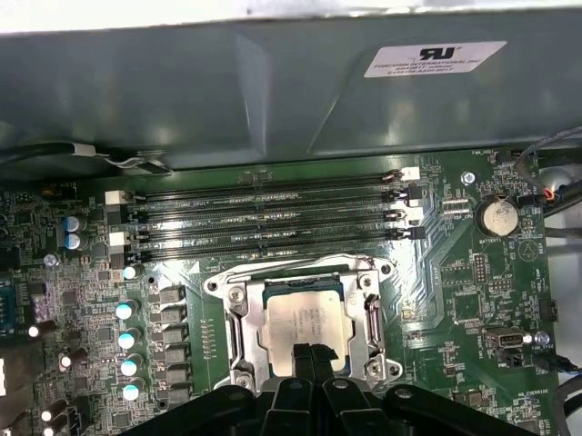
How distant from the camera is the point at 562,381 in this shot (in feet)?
0.685

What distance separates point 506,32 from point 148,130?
0.112 meters

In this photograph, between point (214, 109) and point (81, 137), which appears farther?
point (81, 137)

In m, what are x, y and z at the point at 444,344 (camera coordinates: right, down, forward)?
(0.087, 0.069, 0.200)

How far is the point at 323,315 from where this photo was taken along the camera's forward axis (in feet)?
0.617

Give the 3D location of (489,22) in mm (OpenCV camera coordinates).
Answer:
(40, -40, 71)

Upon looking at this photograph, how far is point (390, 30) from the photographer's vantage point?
72mm

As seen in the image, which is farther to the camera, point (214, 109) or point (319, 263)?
point (319, 263)

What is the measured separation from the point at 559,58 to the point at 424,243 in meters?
0.121

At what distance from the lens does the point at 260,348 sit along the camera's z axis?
0.187m

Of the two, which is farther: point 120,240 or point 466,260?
point 466,260

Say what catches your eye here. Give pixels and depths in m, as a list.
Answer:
- green motherboard [473, 301]: 0.202 m
- cpu [305, 320]: 0.187 m

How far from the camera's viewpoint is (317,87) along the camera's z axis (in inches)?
3.96

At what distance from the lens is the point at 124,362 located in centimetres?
18.1

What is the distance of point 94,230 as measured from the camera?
189 mm

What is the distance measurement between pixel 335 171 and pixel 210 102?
10.2 cm

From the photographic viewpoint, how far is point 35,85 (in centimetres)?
8.6

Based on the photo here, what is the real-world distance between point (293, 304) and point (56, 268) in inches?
4.94
